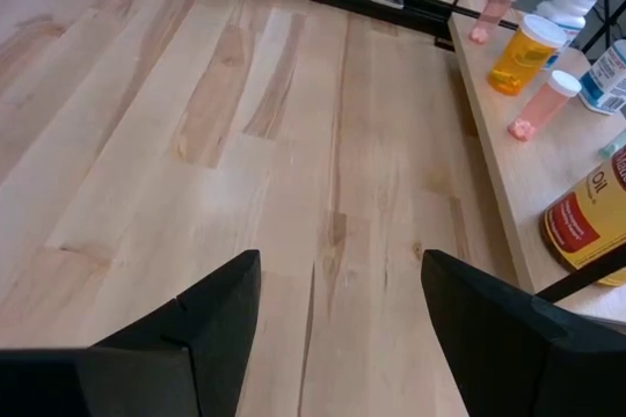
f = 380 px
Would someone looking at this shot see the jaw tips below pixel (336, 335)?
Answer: No.
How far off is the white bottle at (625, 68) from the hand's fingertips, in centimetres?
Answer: Approx. 43.5cm.
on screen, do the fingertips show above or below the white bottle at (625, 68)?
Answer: Below.
